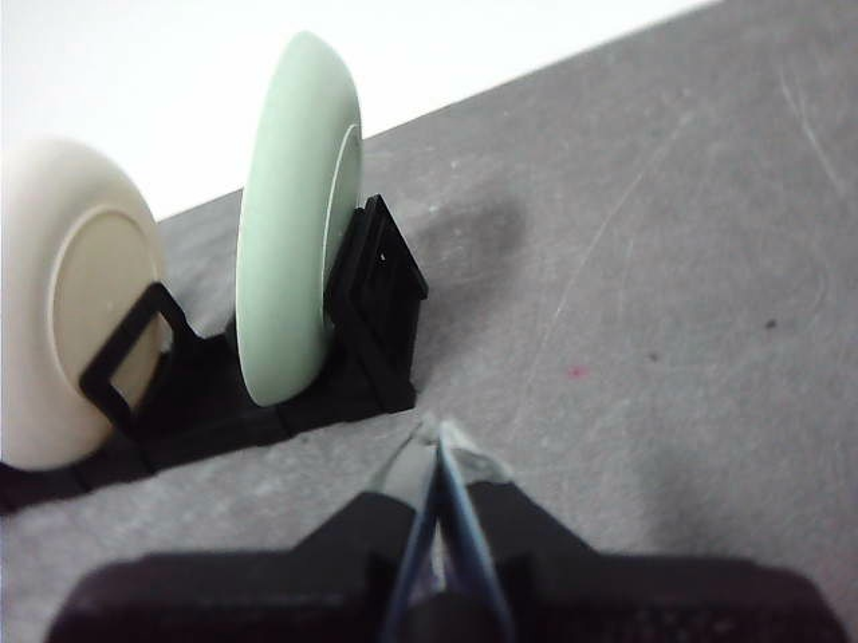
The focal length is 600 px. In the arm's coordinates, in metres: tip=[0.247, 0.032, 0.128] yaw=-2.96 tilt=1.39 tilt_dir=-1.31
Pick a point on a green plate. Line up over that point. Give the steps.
Green plate: at (288, 221)
Spot straight below the gripper: below the image
Gap right in the image ≈ -0.060 m
Gap up in the image ≈ 0.134 m
Image right, in the arm's axes = (cos(yaw), sin(yaw)) = (cos(-2.96), sin(-2.96)) = (-0.984, -0.181)
Image up, in the arm's axes = (-sin(yaw), cos(yaw)) = (0.181, -0.984)
Move = gap right × image right + gap up × image up = -0.060 × (-0.984, -0.181) + 0.134 × (0.181, -0.984) = (0.083, -0.121) m
New position = tip + move = (0.247, 0.032) + (0.083, -0.121) = (0.330, -0.089) m
Length of the move = √(0.083² + (-0.121)²) = 0.147 m
Lined up before the move (within 0.02 m)? 0.147 ≥ 0.02, so no
